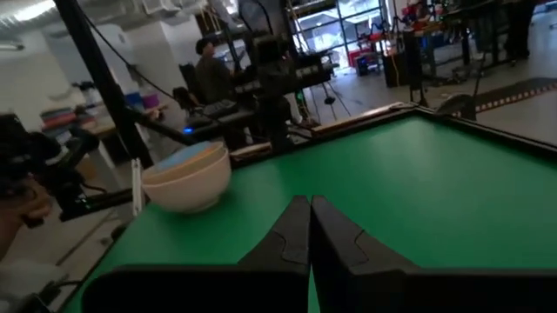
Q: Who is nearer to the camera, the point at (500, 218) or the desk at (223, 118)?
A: the point at (500, 218)
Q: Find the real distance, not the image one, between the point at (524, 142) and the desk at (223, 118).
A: 96cm
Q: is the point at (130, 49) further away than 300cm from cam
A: yep
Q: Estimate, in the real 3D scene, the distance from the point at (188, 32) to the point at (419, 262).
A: 491cm
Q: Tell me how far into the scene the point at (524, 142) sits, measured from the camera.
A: 43cm
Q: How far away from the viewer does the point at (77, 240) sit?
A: 246cm
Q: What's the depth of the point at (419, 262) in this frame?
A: 29cm
